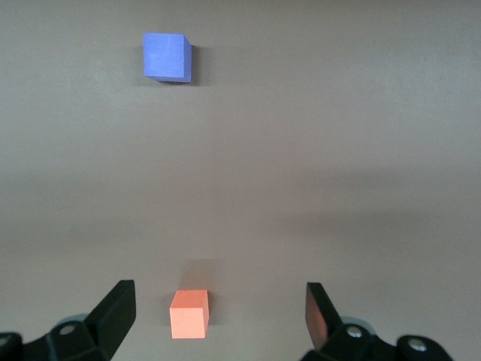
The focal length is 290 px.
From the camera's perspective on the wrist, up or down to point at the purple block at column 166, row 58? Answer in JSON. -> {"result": "up"}
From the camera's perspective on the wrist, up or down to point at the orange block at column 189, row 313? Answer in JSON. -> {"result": "down"}
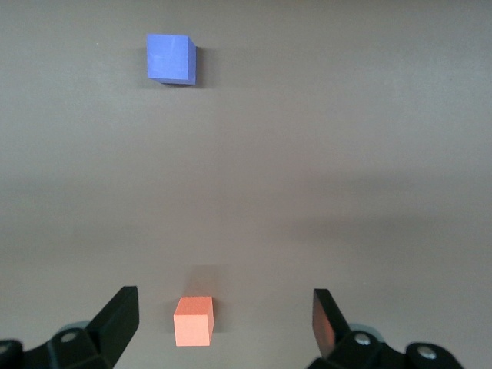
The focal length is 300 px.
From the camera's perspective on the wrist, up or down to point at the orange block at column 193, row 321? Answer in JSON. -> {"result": "down"}
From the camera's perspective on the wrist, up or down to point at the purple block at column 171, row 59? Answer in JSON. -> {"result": "up"}
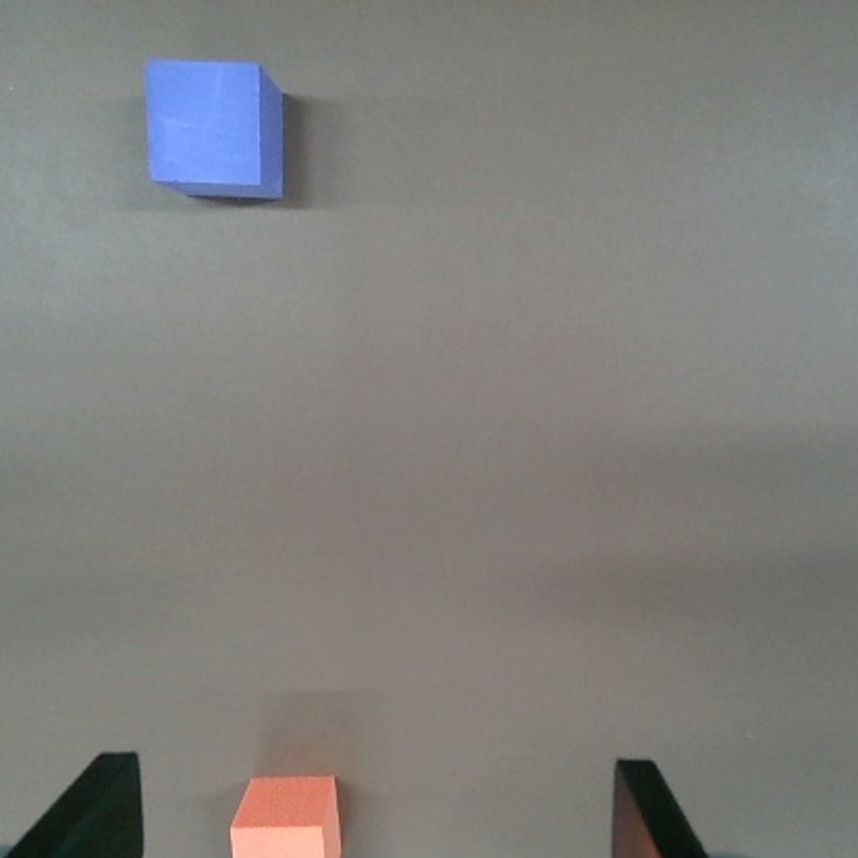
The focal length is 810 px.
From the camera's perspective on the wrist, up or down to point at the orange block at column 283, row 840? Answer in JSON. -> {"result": "down"}
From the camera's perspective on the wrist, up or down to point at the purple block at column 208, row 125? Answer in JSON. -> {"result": "up"}
